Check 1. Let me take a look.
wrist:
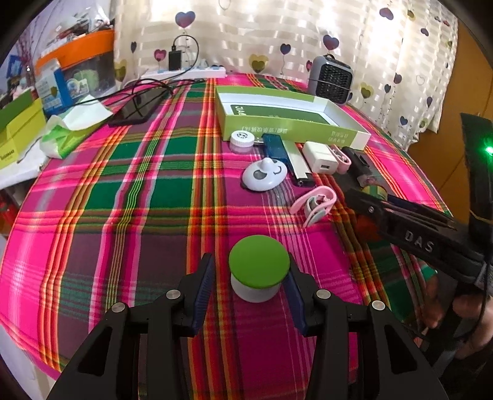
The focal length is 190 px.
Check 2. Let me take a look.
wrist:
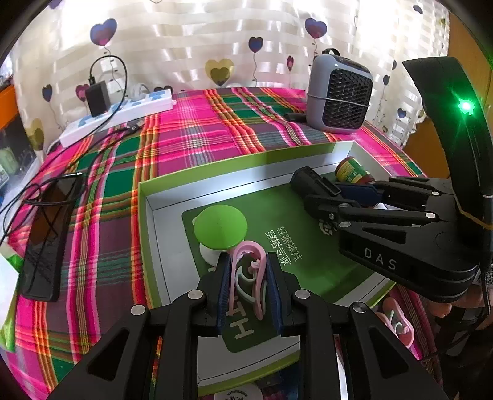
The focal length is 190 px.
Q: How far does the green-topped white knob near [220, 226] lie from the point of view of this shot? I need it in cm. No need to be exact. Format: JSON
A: {"value_cm": 12}
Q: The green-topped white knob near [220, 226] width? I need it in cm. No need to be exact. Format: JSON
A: {"value_cm": 3}
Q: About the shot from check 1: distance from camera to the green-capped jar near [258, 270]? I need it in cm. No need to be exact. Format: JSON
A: {"value_cm": 9}
